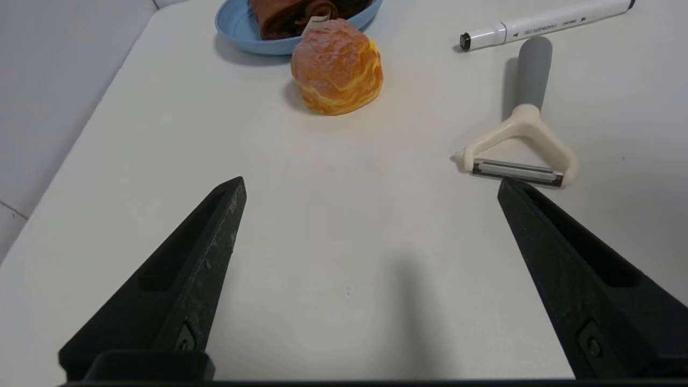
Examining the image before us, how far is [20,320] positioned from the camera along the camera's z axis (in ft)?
0.703

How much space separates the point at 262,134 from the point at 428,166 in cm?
14.1

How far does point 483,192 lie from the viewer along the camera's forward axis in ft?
0.697

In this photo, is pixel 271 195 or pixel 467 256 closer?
pixel 467 256

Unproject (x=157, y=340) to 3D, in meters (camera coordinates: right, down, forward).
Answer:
(-0.034, 0.027, 0.063)

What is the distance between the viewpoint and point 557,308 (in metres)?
0.090

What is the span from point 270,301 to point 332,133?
0.139 metres

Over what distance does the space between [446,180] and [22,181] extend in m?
0.345

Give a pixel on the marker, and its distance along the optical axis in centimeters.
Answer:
(543, 24), 30.0 centimeters

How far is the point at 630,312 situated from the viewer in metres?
0.068

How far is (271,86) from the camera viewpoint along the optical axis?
0.334 metres

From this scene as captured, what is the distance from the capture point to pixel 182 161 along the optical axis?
0.286 meters

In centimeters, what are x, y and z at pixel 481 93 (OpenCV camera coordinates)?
(10.9, -8.1, 27.2)

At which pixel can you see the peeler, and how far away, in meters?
(519, 145), 0.231 meters

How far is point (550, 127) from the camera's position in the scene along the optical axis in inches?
9.33

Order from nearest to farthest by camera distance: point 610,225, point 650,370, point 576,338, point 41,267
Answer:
1. point 650,370
2. point 576,338
3. point 610,225
4. point 41,267

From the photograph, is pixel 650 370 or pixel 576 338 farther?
pixel 576 338

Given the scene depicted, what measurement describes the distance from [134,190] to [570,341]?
0.296 meters

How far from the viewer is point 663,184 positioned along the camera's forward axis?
0.636ft
